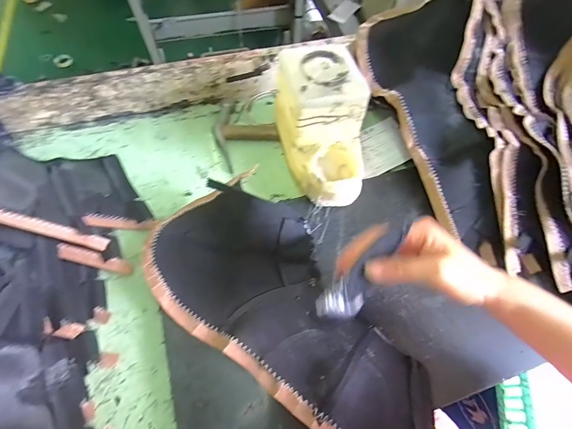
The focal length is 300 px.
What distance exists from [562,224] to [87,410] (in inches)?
24.01

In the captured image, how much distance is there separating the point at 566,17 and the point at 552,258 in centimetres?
37.5

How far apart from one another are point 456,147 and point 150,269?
45.5 centimetres

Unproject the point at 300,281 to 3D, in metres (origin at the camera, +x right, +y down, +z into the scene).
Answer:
(0.018, 0.083, 0.378)

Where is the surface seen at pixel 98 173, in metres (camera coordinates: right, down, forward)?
(-0.288, -0.063, 0.466)

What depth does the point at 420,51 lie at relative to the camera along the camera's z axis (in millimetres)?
473

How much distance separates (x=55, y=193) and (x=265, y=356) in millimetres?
357

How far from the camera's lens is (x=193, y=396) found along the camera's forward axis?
32.6cm

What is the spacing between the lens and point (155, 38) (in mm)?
1515

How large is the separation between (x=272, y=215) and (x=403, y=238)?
163mm

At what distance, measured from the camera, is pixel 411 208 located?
0.438 meters

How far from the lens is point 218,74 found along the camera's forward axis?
1.668 ft

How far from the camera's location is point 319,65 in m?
0.396

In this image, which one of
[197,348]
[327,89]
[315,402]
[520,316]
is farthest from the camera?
[327,89]

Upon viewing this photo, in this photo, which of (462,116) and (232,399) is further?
(462,116)

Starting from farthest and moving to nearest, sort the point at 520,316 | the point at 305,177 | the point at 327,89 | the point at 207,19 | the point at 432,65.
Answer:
the point at 207,19 → the point at 432,65 → the point at 305,177 → the point at 327,89 → the point at 520,316

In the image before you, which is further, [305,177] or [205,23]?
[205,23]

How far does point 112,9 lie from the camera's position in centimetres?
188.6

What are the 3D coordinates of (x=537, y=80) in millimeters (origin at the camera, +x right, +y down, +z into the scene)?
(380, -203, 459)

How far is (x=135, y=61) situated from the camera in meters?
1.678

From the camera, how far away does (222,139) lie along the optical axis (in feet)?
1.638

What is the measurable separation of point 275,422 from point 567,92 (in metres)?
0.609

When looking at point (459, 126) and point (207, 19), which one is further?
point (207, 19)
